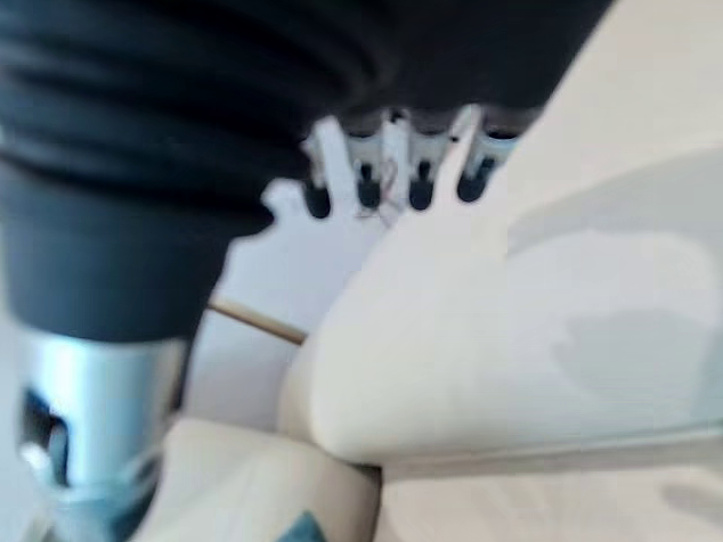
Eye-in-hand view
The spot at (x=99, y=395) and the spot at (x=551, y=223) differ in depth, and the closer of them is the spot at (x=99, y=395).
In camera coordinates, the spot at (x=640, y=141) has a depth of 160 mm.
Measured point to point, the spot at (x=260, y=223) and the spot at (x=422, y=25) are 50 mm apart.
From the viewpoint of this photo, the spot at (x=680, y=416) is 147 mm away.
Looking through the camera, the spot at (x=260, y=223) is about 79 mm away.
